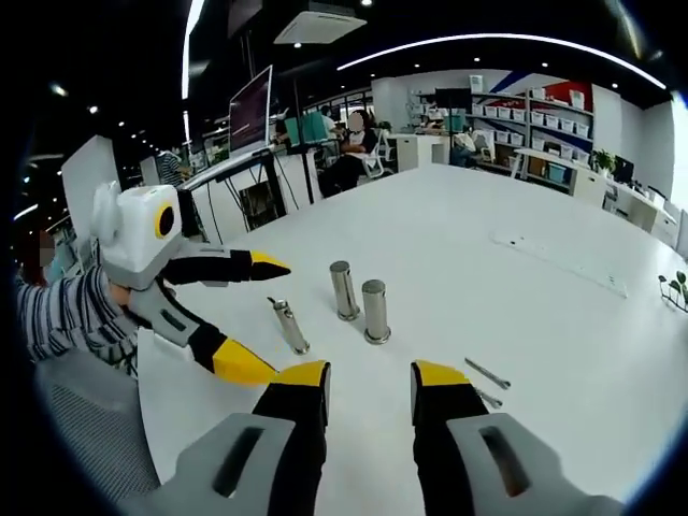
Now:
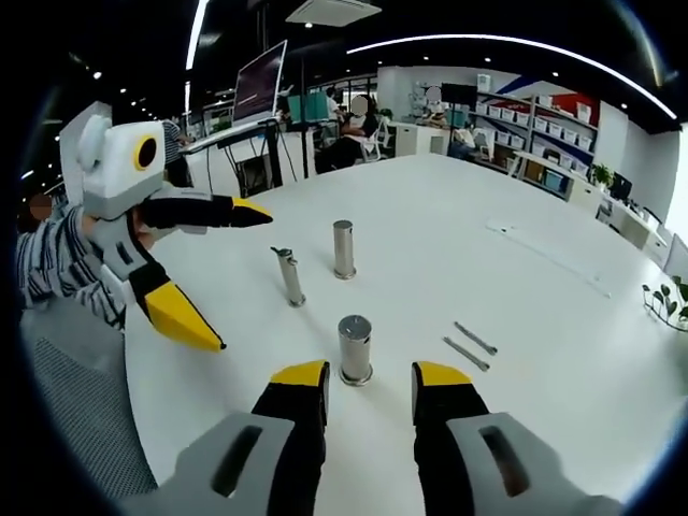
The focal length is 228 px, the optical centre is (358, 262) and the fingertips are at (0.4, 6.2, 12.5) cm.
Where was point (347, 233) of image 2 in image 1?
[345, 276]
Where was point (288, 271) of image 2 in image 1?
[287, 323]
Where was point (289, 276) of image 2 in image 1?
[289, 328]
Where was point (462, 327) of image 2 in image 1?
[473, 363]
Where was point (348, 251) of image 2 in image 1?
[348, 293]
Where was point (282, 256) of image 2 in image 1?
[279, 309]
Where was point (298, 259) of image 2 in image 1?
[294, 310]
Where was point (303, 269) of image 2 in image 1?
[305, 311]
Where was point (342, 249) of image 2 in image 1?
[341, 292]
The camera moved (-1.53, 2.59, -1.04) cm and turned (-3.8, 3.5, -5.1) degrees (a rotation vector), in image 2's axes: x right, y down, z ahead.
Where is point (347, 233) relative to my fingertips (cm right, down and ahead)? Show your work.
In image 1: (345, 276)
Lens distortion: small
Corrected for the turn = (345, 276) rotated by (3.8, -3.5, 5.1) degrees = (330, 259)
Disparity in y = 259 − 233 = 26 px
Pixels from centre = 259 − 262 = -3 px
Depth = (focal length × move down − pixels from centre × move ahead) ÷ disparity = (228 × 2.59 − (-3) × (-1.04)) ÷ 26 = (590.52 − 3.12) ÷ 26 = 587.4 ÷ 26 = 22.6 cm
Right of the camera = (x − centre x) × depth ÷ focal length = (347 − 358) × 22.6 ÷ 228 = -1.1 cm
Down from the camera = (y − centre y) × depth ÷ focal length = (233 − 262) × 22.6 ÷ 228 = -2.9 cm
Offset = (right, down, depth) − fingertips = (-1.1, -2.9, 22.6) − (0.4, 6.2, 12.5) = (-1.5, -9.1, 10.1) cm
If I closed now, would that point be between the fingertips? no
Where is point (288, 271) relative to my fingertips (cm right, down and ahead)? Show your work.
In image 1: (287, 323)
Lens distortion: too large to triangulate
Estimated depth ≈ 19.8 cm
Right of the camera ≈ -6.3 cm
Down from the camera ≈ 0.8 cm
Offset = (right, down, depth) − fingertips = (-6.3, 0.8, 19.8) − (0.4, 6.2, 12.5) = (-6.7, -5.4, 7.3) cm
If I closed now, would that point be between the fingertips? no
